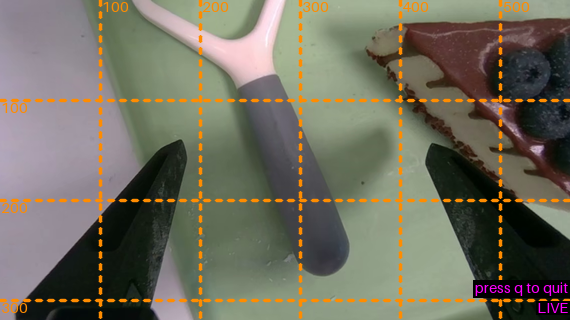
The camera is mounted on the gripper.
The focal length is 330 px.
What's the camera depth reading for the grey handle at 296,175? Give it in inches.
5.0 in

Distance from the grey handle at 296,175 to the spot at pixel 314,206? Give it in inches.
0.6 in

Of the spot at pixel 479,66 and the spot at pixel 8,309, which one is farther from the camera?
The spot at pixel 8,309

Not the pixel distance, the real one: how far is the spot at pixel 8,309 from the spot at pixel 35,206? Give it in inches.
2.0 in

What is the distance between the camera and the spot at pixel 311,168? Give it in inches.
5.1 in

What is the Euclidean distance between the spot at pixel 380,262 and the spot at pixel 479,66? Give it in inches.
3.8 in

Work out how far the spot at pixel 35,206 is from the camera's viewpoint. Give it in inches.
5.6 in

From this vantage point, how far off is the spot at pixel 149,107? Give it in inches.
5.4 in

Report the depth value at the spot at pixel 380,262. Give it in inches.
6.1 in

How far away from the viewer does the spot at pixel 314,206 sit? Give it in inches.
5.1 in

